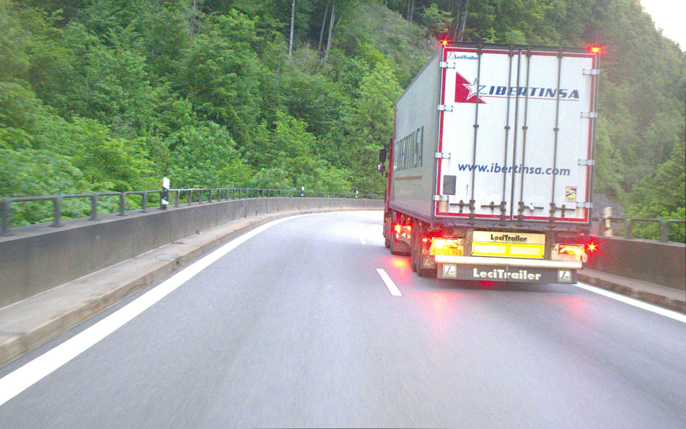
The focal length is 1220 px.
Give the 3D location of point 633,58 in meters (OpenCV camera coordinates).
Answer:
(4.43, -2.27, 18.53)

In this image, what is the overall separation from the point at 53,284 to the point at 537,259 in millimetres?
7849

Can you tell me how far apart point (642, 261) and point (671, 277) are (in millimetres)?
1966

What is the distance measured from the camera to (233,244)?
30.0 metres

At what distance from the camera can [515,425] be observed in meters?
8.19

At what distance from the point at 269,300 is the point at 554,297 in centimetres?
506

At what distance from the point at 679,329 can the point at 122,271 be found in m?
8.12

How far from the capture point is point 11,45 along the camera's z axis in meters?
44.9

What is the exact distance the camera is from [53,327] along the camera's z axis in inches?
460

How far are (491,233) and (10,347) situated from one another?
523 inches

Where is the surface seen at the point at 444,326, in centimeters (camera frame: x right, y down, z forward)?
(121, 135, 1426)

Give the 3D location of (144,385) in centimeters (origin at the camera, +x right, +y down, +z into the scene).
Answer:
(-154, 137, 965)

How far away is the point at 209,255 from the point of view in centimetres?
2479

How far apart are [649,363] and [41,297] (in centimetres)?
675

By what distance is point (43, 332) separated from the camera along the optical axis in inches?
442

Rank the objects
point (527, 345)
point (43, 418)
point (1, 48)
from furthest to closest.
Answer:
1. point (1, 48)
2. point (527, 345)
3. point (43, 418)

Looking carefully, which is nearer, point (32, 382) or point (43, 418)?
point (43, 418)

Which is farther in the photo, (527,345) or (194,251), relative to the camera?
(194,251)

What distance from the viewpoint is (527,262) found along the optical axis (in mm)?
18896

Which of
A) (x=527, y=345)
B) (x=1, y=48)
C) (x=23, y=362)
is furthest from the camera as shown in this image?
(x=1, y=48)

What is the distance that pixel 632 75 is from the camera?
1863cm

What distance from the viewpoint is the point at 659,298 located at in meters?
18.6

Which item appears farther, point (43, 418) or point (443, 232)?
point (443, 232)
